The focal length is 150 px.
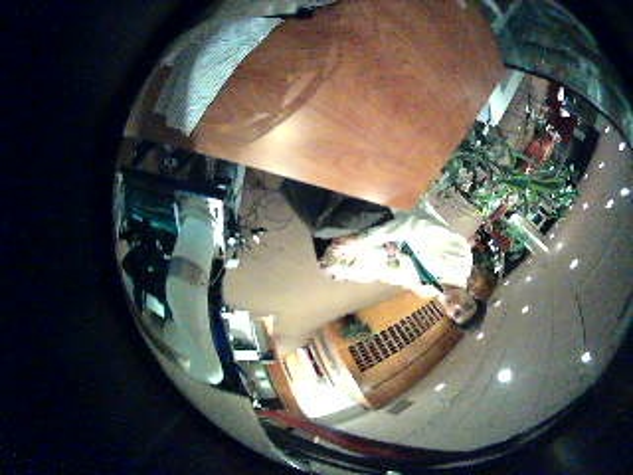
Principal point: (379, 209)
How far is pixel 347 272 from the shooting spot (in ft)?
2.428

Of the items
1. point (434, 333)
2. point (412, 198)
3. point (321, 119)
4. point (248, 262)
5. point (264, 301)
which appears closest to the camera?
point (321, 119)

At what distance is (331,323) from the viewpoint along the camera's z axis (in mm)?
3444

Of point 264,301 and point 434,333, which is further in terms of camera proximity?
point 434,333

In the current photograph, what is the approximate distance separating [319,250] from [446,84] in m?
0.967

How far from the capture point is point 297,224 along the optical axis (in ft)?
3.905

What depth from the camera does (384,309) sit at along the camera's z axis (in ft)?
13.561

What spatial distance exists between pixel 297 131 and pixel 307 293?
2.507 meters

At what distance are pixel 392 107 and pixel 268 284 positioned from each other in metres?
2.142

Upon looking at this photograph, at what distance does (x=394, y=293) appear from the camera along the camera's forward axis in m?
4.477

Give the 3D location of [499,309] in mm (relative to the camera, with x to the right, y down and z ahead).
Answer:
(4280, 3601, 3671)

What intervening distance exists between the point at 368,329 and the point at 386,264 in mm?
4110

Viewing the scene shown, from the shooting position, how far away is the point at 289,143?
191mm

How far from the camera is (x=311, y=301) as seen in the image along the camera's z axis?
7.241 ft

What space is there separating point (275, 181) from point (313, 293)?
197.7cm

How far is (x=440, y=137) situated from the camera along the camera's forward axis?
0.331m

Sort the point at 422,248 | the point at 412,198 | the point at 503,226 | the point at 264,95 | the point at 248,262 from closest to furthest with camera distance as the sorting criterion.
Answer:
1. the point at 264,95
2. the point at 412,198
3. the point at 422,248
4. the point at 248,262
5. the point at 503,226

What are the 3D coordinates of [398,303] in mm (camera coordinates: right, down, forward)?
(622, 3135, 4382)

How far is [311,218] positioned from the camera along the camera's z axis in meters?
0.551

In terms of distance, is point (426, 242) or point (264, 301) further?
point (264, 301)

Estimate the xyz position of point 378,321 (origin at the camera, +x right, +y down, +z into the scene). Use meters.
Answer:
(-0.029, 3.370, 3.784)

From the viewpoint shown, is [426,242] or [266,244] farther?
[266,244]

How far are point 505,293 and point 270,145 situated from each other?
279.87 inches
